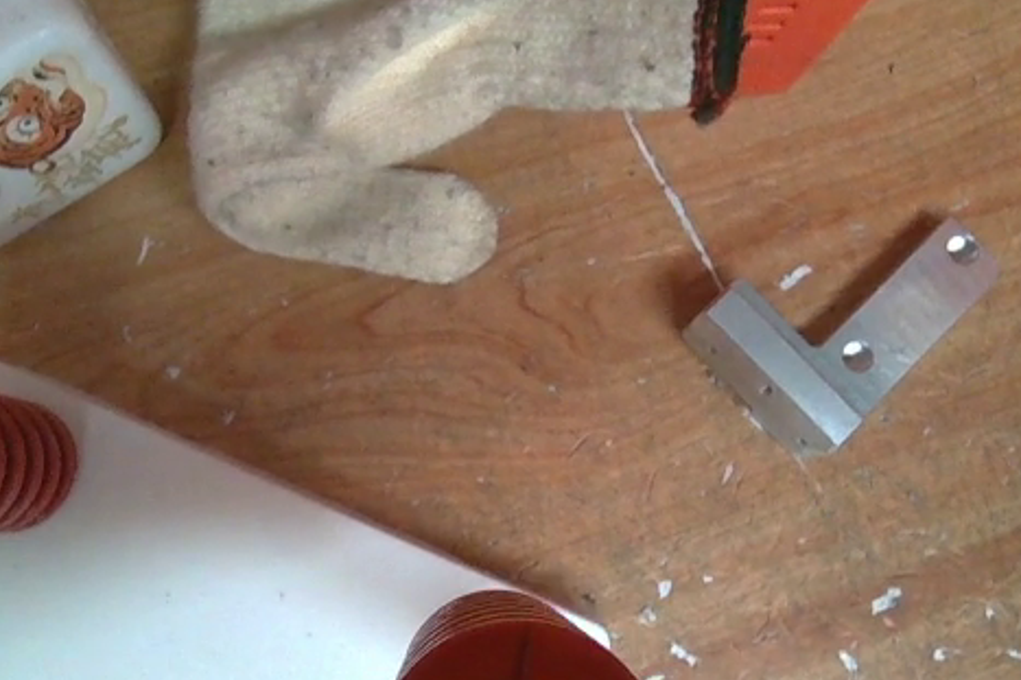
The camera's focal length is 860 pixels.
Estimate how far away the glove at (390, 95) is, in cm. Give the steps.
True span ≈ 10.6 cm
Edge pixels: (191, 95), (689, 95)
Span in the image = 689 - 191 = 498 px
Depth = focal length × true span / span in the image = 860 × 10.6 / 498 = 18.3 cm
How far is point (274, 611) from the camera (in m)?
0.191
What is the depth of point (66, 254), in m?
0.210
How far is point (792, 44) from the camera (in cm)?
19.9
